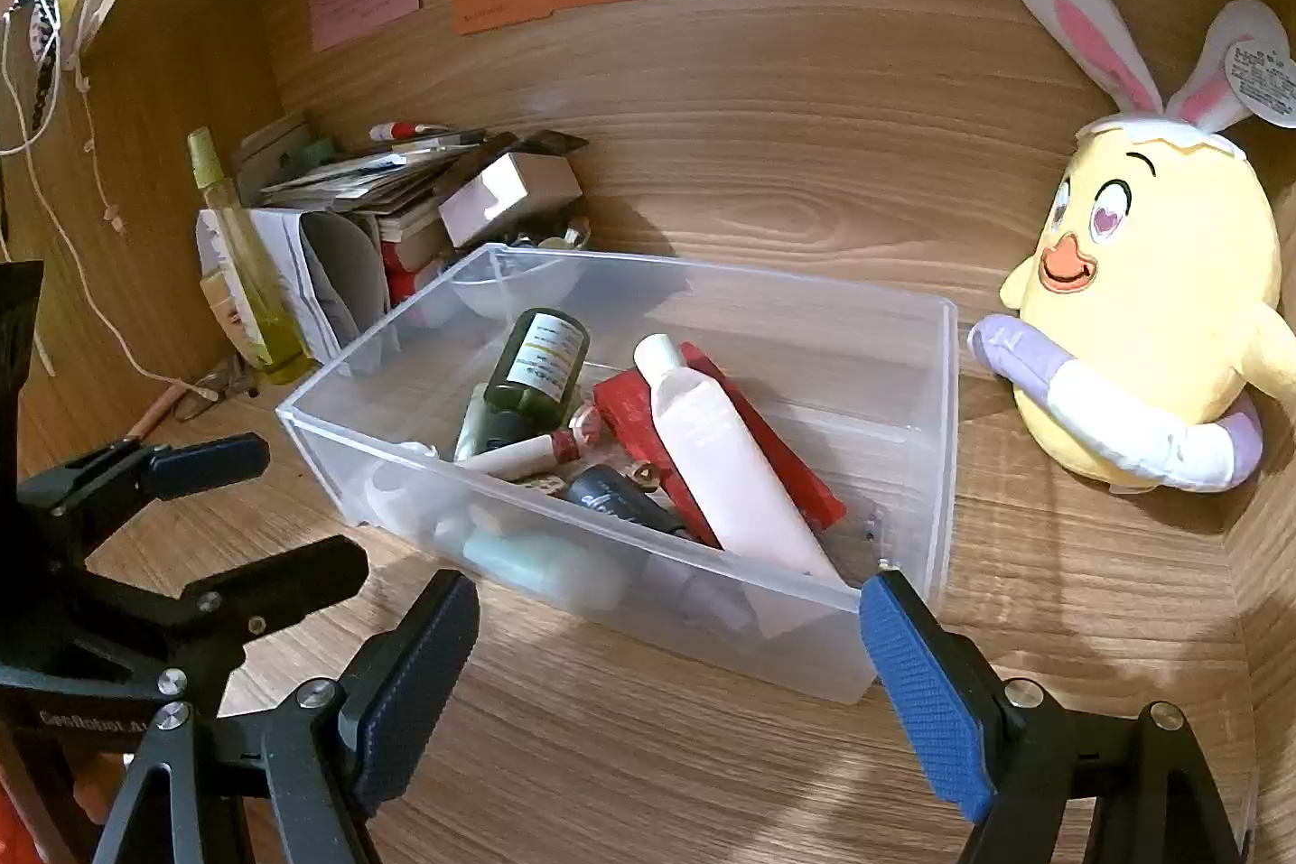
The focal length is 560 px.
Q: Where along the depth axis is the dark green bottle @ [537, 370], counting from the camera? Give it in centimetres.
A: 25.5 cm
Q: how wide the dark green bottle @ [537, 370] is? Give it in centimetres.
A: 4.0 cm
